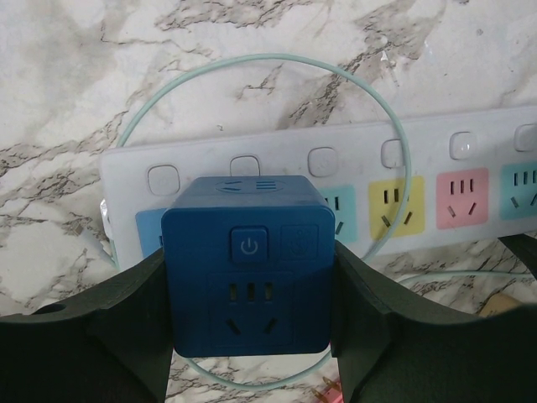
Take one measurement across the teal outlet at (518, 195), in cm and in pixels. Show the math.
Actual size: about 3.4 cm
Edge pixels: (518, 164), (518, 218)
Size in pixels = 218 - 164 = 54 px
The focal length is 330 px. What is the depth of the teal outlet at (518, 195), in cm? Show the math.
Distance from the camera = focal length * actual size / size in pixels = 330 * 3.4 / 54 = 20.8 cm
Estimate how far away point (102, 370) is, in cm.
7.1
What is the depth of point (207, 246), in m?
0.112
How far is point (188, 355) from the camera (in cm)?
12.0
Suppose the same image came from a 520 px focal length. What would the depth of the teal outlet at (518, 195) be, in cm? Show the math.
Distance from the camera = focal length * actual size / size in pixels = 520 * 3.4 / 54 = 32.7 cm
